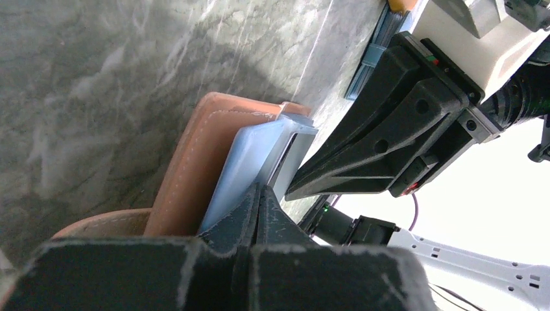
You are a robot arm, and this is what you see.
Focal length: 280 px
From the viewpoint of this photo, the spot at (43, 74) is 64 millimeters away.
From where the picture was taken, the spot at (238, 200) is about 125 millimeters away.
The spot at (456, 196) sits 659 millimeters from the camera.
